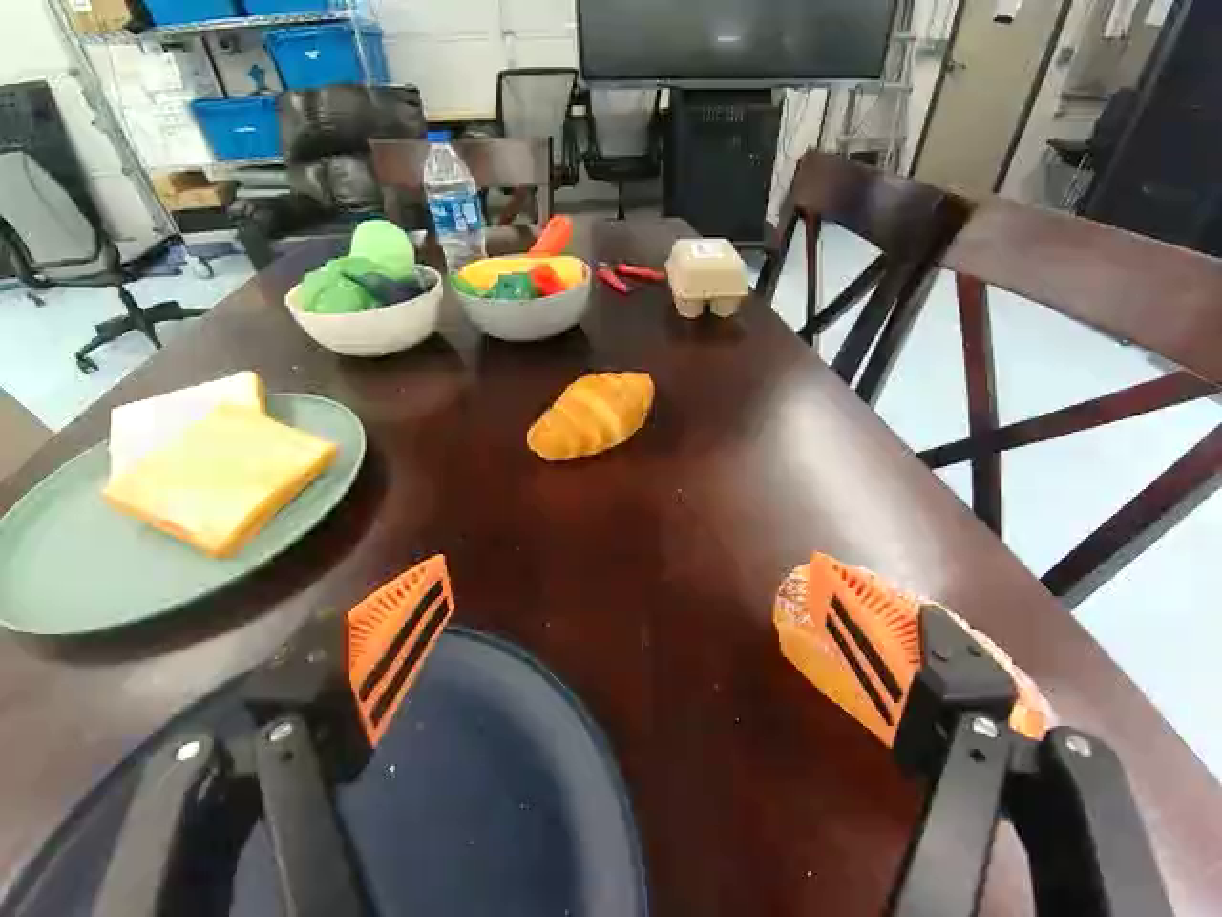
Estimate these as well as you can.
I'm about to grab the golden croissant. How wide is it? -> 65 mm
Which is nearer in depth, the bottle or the golden croissant? -> the golden croissant
Please determine how far apart the golden croissant seen at (600, 409) and the black plate seen at (489, 807) are. -> 270 mm
